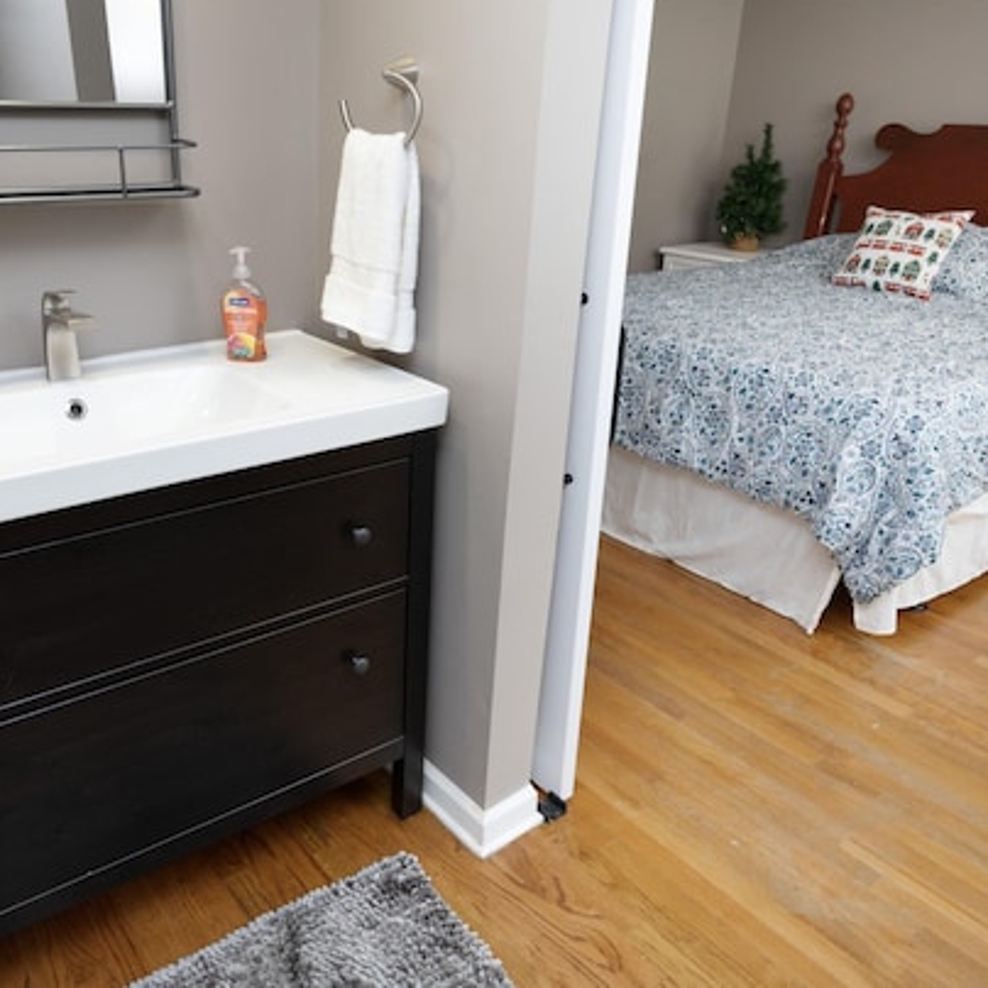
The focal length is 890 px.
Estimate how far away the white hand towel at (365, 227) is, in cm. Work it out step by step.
Edge pixels: (376, 133), (366, 347)
Physical size ≈ 34.9 cm
Apparent size = √((376 - 366)² + (347 - 133)²) = 214 px
Depth = focal length · physical size / apparent size = 890 · 34.9 / 214 = 145.1 cm
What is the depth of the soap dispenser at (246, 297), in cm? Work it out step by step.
Edge pixels: (244, 246), (244, 360)
Physical size ≈ 20.8 cm
Apparent size = 360 - 246 = 114 px
Depth = focal length · physical size / apparent size = 890 · 20.8 / 114 = 162.4 cm
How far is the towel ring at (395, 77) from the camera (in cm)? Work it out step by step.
Edge pixels: (337, 102), (423, 102)
Physical size ≈ 13.6 cm
Apparent size = 423 - 337 = 86 px
Depth = focal length · physical size / apparent size = 890 · 13.6 / 86 = 140.7 cm
